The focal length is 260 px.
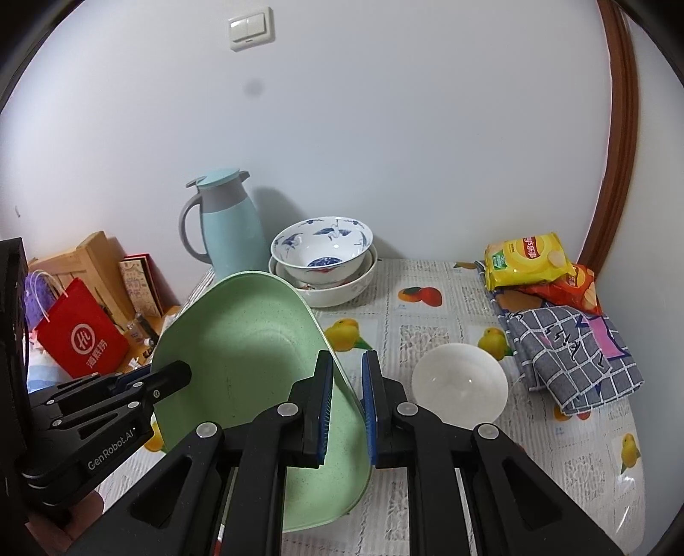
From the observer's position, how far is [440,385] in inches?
12.54

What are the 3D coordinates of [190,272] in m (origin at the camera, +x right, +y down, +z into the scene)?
(-0.458, -0.057, 0.667)

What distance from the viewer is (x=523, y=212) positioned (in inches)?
18.29

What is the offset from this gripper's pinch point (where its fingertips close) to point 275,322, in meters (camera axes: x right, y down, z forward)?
(-0.041, -0.019, 0.013)

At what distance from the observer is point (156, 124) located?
39.2 centimetres

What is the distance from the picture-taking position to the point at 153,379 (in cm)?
12.3

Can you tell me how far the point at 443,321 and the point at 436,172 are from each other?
0.280 meters

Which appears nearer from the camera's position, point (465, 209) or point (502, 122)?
point (502, 122)

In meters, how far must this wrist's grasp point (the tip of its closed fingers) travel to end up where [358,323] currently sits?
0.293

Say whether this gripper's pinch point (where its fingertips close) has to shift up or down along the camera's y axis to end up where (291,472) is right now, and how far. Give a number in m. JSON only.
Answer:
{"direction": "down", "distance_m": 0.071}

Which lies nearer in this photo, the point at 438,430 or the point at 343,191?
the point at 438,430

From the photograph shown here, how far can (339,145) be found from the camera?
1.427ft

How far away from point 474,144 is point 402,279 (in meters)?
0.307

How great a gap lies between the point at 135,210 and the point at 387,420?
2.701 feet

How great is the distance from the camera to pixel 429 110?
1.218ft

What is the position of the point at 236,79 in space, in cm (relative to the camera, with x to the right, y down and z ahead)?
(-21.1, -40.3, 34.4)

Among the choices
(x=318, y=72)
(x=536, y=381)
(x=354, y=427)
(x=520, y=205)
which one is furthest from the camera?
(x=520, y=205)

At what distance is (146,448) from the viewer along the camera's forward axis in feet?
0.813

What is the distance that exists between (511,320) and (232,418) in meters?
0.397

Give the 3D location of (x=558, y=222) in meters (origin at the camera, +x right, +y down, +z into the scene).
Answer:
(0.497, -0.164, 0.458)

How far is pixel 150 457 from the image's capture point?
0.238 meters

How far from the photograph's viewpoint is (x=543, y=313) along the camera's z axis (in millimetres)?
349

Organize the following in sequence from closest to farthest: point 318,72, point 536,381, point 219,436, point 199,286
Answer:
point 219,436, point 536,381, point 318,72, point 199,286

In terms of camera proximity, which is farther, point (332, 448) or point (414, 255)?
point (414, 255)

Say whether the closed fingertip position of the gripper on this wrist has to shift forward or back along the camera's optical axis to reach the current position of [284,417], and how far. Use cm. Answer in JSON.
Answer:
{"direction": "back", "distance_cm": 5.9}

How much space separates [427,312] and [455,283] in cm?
10.8

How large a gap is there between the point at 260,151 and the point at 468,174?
0.411 metres
